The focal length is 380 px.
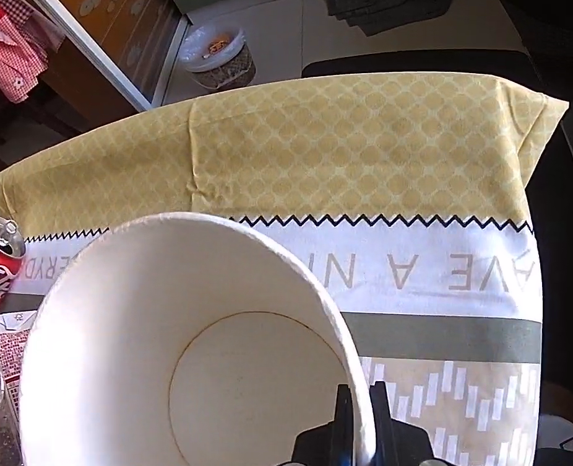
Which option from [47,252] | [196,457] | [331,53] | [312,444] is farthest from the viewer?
[331,53]

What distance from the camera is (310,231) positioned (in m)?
0.208

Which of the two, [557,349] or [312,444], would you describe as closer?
[312,444]

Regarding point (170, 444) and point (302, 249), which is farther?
point (302, 249)

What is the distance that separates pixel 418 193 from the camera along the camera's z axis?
0.191m

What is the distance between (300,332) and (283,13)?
5.093 feet

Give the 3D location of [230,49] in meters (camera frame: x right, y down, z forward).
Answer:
(-0.196, -0.586, 1.110)

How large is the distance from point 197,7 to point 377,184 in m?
1.686

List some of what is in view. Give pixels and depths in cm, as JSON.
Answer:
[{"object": "red paper bucket", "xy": [184, 368], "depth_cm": 17.5}]

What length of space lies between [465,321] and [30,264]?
0.340m

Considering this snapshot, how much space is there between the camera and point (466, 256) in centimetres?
17.5

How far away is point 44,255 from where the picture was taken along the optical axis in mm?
281

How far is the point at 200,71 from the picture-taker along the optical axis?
3.811 ft

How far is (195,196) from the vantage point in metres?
0.238

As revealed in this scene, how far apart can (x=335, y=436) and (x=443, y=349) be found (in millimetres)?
107

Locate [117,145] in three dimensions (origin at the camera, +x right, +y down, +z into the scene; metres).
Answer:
(-0.126, -0.068, 0.259)

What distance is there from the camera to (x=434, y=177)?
0.622ft

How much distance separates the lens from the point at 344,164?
20.8cm
